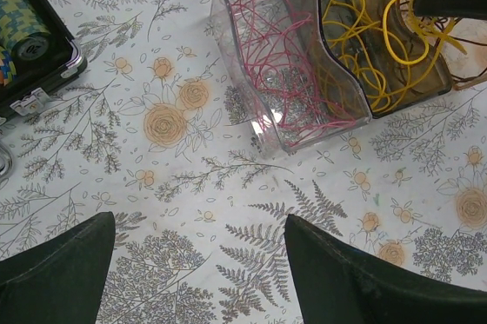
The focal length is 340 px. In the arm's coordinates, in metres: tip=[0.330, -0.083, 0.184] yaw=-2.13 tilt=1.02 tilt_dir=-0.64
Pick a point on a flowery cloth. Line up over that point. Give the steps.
Flowery cloth: at (144, 141)
Spot straight below the gripper: (177, 225)
Error right in the picture ≈ -0.032 m
Error up in the picture ≈ 0.078 m
Picture right, in the arm's axes = (cos(yaw), sin(yaw)) = (cos(-2.13), sin(-2.13)) = (-0.531, -0.848)
Picture up, in the arm's axes = (-sin(yaw), cos(yaw)) = (0.848, -0.531)
Move = error right * picture right + error up * picture up = -0.032 * (-0.531, -0.848) + 0.078 * (0.848, -0.531) = (0.083, -0.014) m
Goal = tip + move = (0.330, -0.083) + (0.083, -0.014) = (0.413, -0.097) m
Length of the move = sqrt(0.083^2 + (-0.014)^2) = 0.084 m
Already lined up (within 0.02 m)? 0.084 >= 0.02, so no
